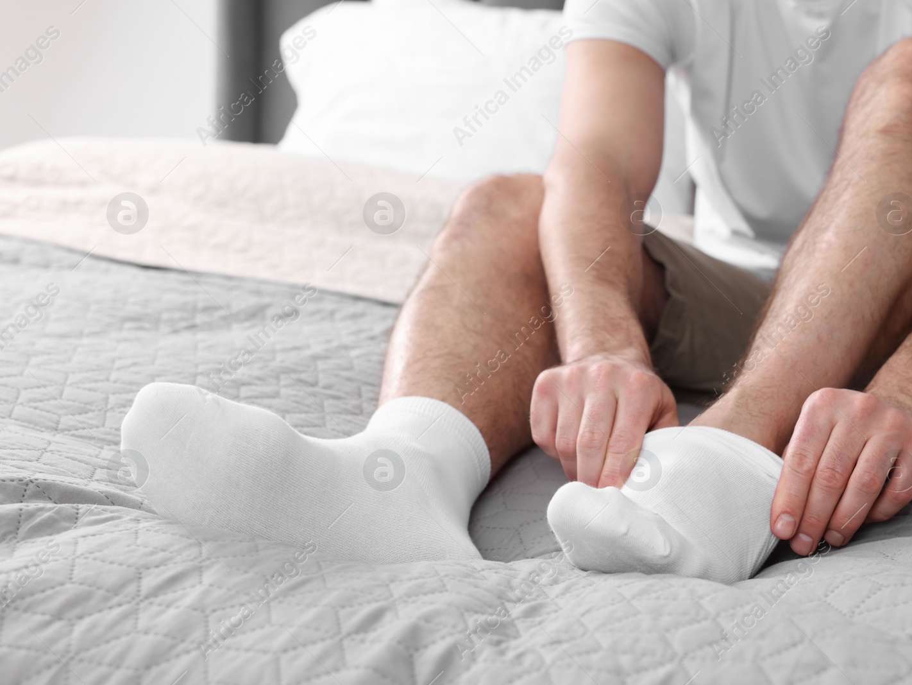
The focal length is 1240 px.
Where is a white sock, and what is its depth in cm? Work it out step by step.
Pixel: (312, 476)
Opposite edges: (121, 445), (475, 497)
Apparent span = √((475 − 121)² + (497 − 445)²) = 358 px
Real span ≈ 25.0 cm
Depth = focal length × real span / apparent span = 1240 × 25.0 / 358 = 86.6 cm
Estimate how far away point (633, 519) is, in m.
0.831
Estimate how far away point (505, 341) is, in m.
1.090
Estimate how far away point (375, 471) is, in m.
0.919
